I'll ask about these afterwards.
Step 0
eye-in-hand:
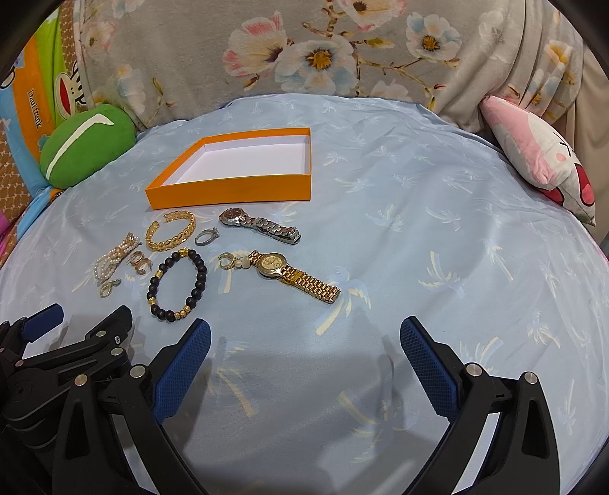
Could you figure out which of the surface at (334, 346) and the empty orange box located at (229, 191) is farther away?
The empty orange box located at (229, 191).

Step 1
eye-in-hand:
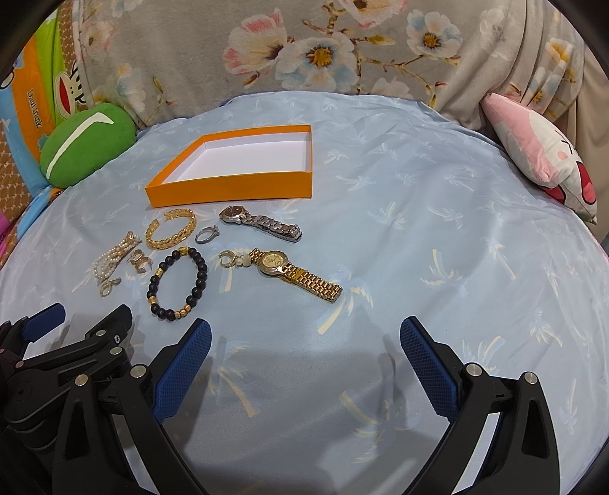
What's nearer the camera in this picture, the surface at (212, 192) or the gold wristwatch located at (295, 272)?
The gold wristwatch located at (295, 272).

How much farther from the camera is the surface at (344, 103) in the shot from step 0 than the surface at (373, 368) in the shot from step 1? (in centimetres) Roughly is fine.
39 cm.

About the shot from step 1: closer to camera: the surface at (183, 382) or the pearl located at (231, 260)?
The surface at (183, 382).

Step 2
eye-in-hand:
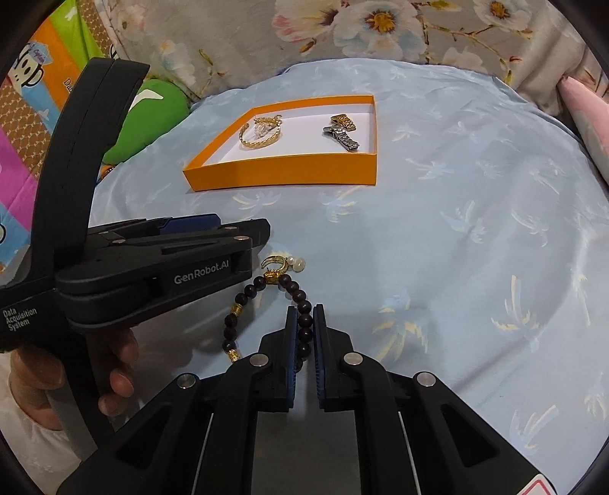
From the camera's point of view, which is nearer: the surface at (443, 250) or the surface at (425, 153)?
The surface at (443, 250).

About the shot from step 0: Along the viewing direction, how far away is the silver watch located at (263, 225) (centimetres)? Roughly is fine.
~21 cm.

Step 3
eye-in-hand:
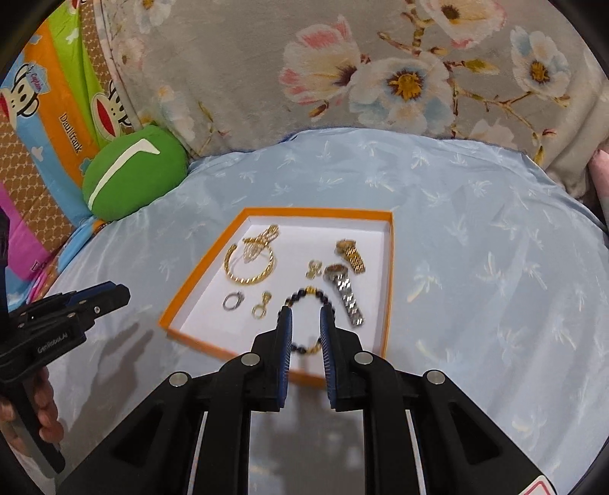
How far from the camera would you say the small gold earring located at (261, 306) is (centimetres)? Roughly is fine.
~23 cm.

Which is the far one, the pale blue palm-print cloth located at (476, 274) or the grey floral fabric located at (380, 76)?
The grey floral fabric.

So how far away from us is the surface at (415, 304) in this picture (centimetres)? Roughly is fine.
~21 cm.

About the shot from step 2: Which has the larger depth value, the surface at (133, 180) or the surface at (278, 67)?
The surface at (278, 67).

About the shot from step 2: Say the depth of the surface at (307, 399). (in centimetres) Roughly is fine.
~10 cm.

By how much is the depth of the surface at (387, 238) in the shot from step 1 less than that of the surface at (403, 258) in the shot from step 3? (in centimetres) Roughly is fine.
5 cm.

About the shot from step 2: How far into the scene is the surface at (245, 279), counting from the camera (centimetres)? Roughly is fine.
~10 cm.

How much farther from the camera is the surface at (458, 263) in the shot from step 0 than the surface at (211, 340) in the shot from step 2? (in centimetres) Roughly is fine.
5 cm.

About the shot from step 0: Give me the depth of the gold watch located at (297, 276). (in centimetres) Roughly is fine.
~17 cm.

